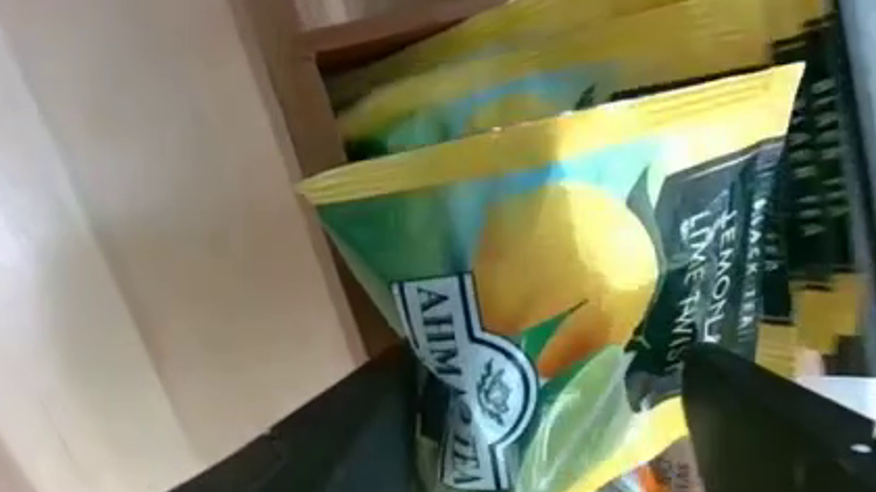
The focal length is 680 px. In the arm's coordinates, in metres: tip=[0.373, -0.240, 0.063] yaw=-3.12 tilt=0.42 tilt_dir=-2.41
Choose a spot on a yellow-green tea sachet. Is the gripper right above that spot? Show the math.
Yellow-green tea sachet: at (566, 290)
Where the gripper would land: (568, 382)
Error right in the image ≈ -0.007 m
Error up in the image ≈ 0.016 m
Image right, in the arm's axes = (cos(yaw), sin(yaw)) = (cos(-3.12), sin(-3.12)) = (-1.000, -0.022)
Image up, in the arm's axes = (-sin(yaw), cos(yaw)) = (0.022, -1.000)
Move = error right * image right + error up * image up = -0.007 * (-1.000, -0.022) + 0.016 * (0.022, -1.000) = (0.007, -0.016) m
New position = tip + move = (0.373, -0.240) + (0.007, -0.016) = (0.380, -0.256) m
Distance to move = sqrt(0.007^2 + (-0.016)^2) = 0.017 m
Lined up (within 0.02 m)? 0.017 < 0.02, so yes
